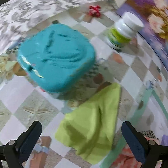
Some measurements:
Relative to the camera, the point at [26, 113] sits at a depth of 145 mm.
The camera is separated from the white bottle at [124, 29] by 179 mm.
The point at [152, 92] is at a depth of 218 mm.
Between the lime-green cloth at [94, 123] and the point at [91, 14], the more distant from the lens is the point at [91, 14].
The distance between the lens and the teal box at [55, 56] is 94 mm.
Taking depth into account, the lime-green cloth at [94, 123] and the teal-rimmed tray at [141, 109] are 123 mm apart.
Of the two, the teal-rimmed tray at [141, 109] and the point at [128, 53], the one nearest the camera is the teal-rimmed tray at [141, 109].
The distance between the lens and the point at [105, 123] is 178 mm.
